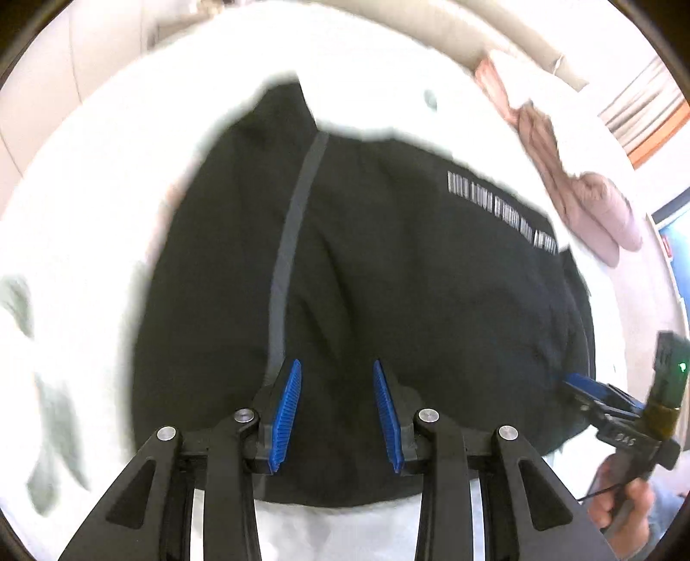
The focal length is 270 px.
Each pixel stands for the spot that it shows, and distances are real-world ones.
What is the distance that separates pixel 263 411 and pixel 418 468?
5.1 centimetres

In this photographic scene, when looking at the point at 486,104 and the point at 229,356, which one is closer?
the point at 229,356

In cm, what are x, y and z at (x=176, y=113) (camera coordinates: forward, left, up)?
(25.6, 22.8, 25.1)

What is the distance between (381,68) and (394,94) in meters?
0.163

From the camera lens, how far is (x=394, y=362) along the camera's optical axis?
167 mm

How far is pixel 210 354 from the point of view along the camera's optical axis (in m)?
0.137

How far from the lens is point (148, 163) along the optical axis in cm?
22.2

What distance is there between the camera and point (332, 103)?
358 mm

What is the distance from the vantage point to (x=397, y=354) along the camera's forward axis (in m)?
0.169

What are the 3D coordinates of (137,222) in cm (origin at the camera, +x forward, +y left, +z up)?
(20.0, 19.9, 6.9)

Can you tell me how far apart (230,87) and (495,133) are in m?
0.732

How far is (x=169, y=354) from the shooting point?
0.427 ft

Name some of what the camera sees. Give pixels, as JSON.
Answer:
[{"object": "bed sheet", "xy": [86, 216]}, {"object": "large black garment", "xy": [388, 281]}]

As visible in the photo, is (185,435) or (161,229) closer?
(185,435)

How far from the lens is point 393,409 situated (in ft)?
0.263

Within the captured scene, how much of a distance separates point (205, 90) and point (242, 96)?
0.066 metres

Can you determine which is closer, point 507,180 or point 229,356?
point 229,356

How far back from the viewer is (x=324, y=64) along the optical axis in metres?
0.417
